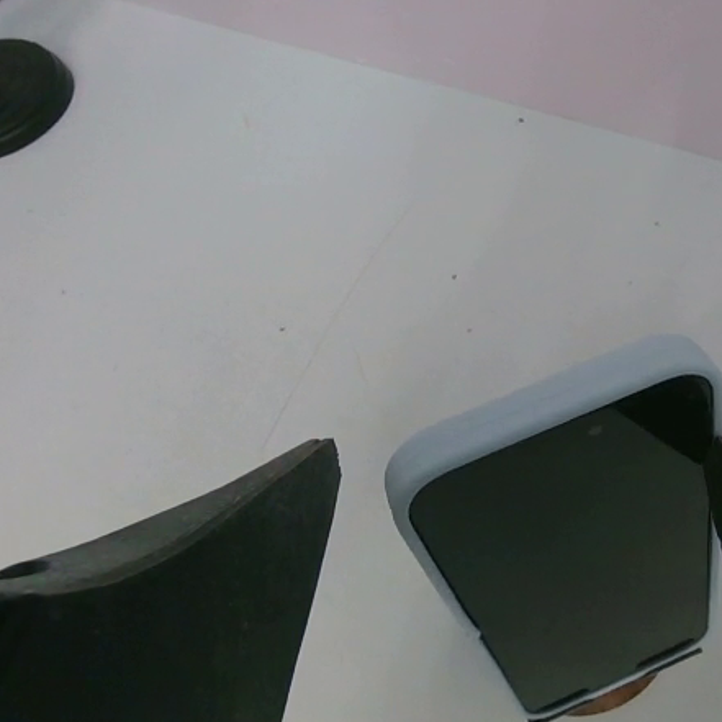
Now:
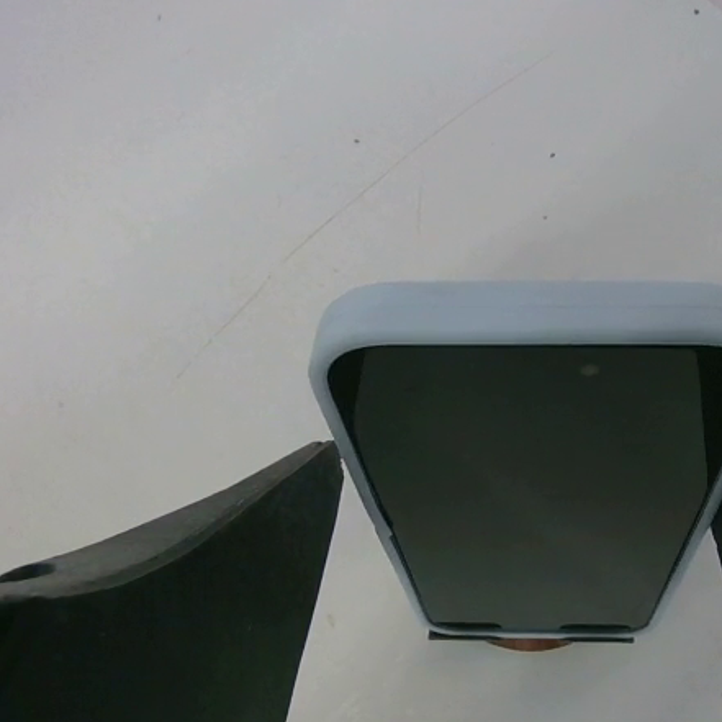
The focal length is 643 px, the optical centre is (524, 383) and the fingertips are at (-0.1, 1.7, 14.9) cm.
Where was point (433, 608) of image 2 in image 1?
[527, 697]
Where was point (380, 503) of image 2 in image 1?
[464, 607]
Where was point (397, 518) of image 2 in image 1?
[481, 619]
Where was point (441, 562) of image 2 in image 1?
[526, 649]
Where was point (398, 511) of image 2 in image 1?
[481, 613]
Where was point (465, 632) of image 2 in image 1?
[560, 708]
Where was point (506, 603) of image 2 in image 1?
[588, 666]
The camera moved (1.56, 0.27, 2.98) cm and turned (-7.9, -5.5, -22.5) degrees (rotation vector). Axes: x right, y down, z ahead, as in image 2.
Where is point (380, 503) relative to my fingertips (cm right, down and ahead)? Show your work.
In image 1: (464, 607)
Lens distortion: small
Corrected for the turn = (464, 607) rotated by (7.9, 5.5, 22.5) degrees = (465, 486)
Shift in x = 465 - 380 = 85 px
Pixels from centre = 465 - 524 = -59 px
Depth = (focal length × move right - pixels from centre × move ahead) / shift = (643 × 1.56 - (-59) × 2.98) / 85 = (1003.08 - (-175.82)) / 85 = 1178.9 / 85 = 13.9 cm
Right of the camera = (x - centre x) × depth / focal length = (380 - 524) × 13.9 / 643 = -3.1 cm
Down from the camera = (y - centre y) × depth / focal length = (503 - 383) × 13.9 / 643 = 2.6 cm
From the fingertips = (right, down, depth) - fingertips = (-3.1, 2.6, 13.9) - (-0.1, 1.7, 14.9) = (-3.0, 0.9, -1.0) cm
Between the fingers? maybe
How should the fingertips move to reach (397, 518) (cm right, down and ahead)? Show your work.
In image 1: (481, 619)
Lens distortion: small
Corrected for the turn = (481, 619) rotated by (7.9, 5.5, 22.5) degrees = (475, 503)
Shift in x = 475 - 397 = 78 px
Pixels from centre = 475 - 524 = -49 px
Depth = (focal length × move right - pixels from centre × move ahead) / shift = (643 × 1.56 - (-49) × 2.98) / 78 = (1003.08 - (-146.02)) / 78 = 1149.1 / 78 = 14.7 cm
Right of the camera = (x - centre x) × depth / focal length = (397 - 524) × 14.7 / 643 = -2.9 cm
Down from the camera = (y - centre y) × depth / focal length = (518 - 383) × 14.7 / 643 = 3.1 cm
From the fingertips = (right, down, depth) - fingertips = (-2.9, 3.1, 14.7) - (-0.1, 1.7, 14.9) = (-2.8, 1.4, -0.2) cm
Between the fingers? maybe
